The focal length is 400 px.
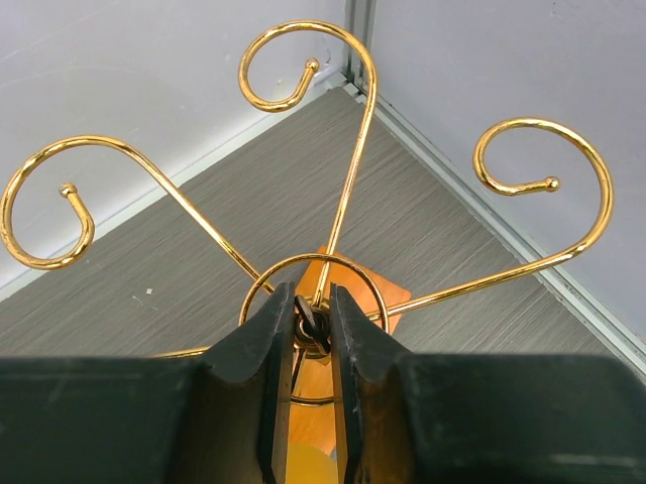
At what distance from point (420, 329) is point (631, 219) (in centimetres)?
25.0

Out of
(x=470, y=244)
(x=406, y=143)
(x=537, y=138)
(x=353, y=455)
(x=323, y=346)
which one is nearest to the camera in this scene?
(x=353, y=455)

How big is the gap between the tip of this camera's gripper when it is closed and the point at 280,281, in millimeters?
350

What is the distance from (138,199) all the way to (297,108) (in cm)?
26.4

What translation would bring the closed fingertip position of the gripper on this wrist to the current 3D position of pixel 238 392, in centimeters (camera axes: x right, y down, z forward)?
(-0.7, -0.1, -10.3)

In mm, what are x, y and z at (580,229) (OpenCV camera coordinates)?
(317, -21, 473)

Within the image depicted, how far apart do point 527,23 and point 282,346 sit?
42.4cm

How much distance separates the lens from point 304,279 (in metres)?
0.476

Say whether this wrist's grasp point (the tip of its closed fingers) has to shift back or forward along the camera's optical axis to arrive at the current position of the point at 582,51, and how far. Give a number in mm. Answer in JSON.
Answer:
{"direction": "forward", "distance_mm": 201}

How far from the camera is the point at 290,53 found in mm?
541

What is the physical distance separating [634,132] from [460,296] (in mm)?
240

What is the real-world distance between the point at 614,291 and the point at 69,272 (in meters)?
0.685

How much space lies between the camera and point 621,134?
1.205ft

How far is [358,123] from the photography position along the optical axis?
577 millimetres

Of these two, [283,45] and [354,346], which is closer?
[354,346]

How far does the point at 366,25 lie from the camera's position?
0.551 m

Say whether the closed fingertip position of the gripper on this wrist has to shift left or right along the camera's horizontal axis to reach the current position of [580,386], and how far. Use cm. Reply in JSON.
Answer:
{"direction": "right", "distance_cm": 2.4}

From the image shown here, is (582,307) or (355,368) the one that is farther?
(582,307)

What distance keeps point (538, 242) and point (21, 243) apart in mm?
667

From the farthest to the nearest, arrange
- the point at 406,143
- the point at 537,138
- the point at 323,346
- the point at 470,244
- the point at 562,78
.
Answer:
1. the point at 406,143
2. the point at 470,244
3. the point at 537,138
4. the point at 562,78
5. the point at 323,346

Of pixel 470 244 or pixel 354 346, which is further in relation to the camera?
pixel 470 244

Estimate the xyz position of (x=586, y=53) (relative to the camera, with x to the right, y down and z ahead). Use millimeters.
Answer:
(240, -172, 349)

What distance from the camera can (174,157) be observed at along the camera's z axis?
545mm

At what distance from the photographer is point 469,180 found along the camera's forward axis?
1.829 ft

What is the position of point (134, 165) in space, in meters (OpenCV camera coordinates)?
(-0.237, -0.105, 0.511)

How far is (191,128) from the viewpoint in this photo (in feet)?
1.722

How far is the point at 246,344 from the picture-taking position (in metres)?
0.088
